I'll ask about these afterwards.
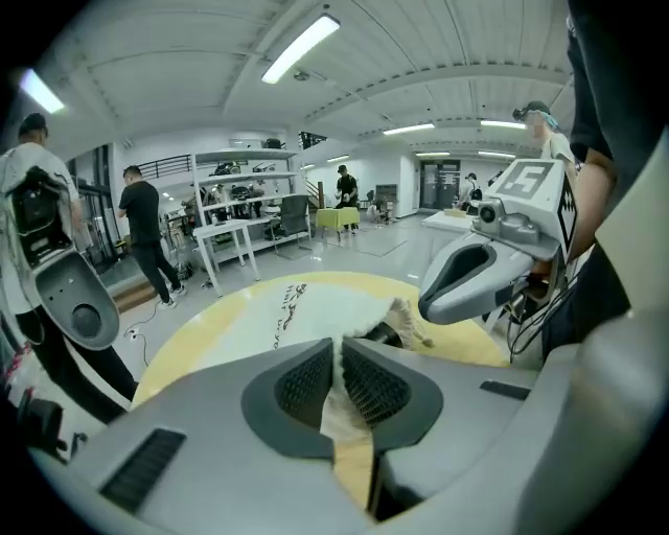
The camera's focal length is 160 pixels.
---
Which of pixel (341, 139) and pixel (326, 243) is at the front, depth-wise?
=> Pixel (326, 243).
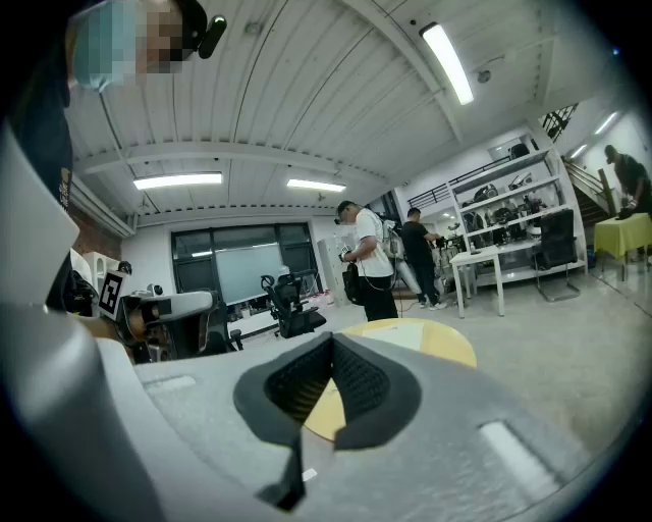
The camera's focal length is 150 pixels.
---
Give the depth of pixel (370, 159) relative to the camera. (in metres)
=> 2.73 metres.
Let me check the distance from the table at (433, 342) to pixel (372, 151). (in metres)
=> 3.09 metres.
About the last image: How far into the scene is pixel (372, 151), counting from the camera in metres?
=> 2.49 metres.
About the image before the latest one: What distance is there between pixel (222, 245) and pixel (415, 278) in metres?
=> 3.46 metres.
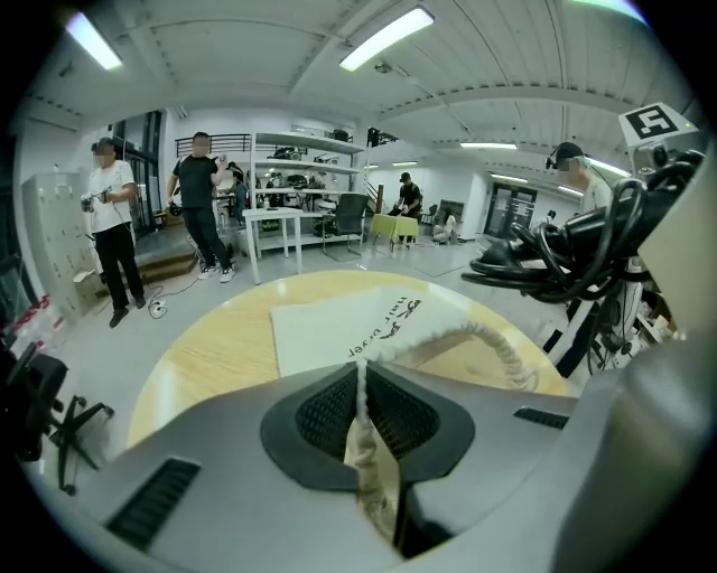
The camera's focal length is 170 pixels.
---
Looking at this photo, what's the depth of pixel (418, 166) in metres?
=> 5.20 metres.
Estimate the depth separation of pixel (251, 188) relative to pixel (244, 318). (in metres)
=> 1.73 metres.
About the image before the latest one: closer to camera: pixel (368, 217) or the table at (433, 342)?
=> The table at (433, 342).
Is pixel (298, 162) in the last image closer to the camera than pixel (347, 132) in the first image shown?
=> Yes.
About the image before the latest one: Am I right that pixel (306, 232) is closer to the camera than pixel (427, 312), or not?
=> No.
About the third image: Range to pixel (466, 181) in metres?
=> 4.50 metres.
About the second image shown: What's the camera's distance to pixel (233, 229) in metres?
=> 3.58 metres.
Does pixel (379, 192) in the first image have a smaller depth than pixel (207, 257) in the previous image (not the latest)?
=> No.
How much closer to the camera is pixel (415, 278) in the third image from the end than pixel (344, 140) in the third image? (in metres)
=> 0.52 metres.
